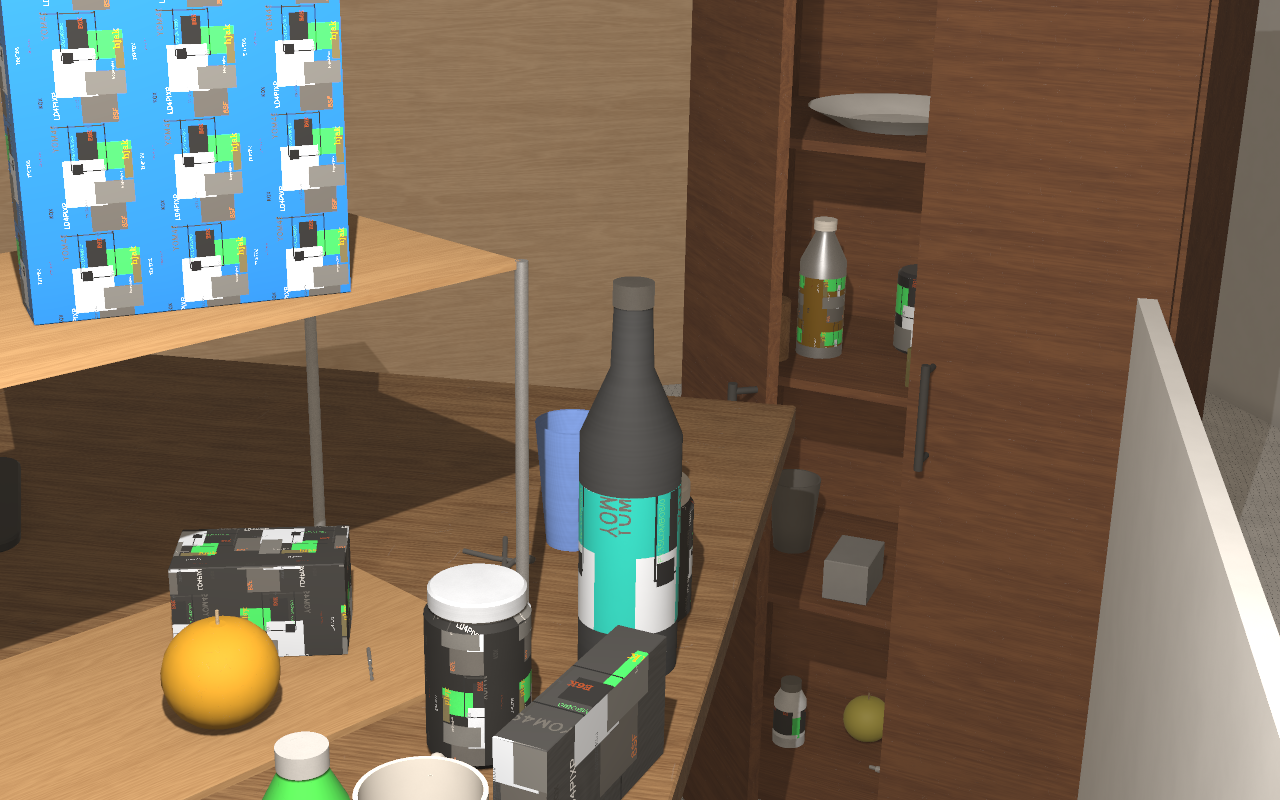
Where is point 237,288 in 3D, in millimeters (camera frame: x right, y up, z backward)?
(-257, 71, -1081)

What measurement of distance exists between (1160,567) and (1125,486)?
31.4cm

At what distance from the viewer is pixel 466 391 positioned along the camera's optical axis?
6.220 ft

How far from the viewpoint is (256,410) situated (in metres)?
1.823

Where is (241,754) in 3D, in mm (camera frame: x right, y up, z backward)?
(-271, -241, -1154)

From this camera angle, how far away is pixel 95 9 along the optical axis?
992 millimetres

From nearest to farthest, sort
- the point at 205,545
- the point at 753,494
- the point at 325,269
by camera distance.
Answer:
1. the point at 325,269
2. the point at 205,545
3. the point at 753,494

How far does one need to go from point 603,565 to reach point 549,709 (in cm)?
20.7

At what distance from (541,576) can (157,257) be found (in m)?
0.506

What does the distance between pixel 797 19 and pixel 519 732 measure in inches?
60.27

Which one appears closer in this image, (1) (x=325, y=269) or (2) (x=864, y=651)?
(1) (x=325, y=269)

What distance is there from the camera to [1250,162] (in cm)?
389.7

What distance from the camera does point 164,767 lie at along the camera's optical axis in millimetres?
1136

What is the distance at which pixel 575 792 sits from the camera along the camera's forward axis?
3.443ft

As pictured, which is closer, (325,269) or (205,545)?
(325,269)

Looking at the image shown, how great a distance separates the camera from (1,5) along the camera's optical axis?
970 mm

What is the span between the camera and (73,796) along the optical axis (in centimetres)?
110.1
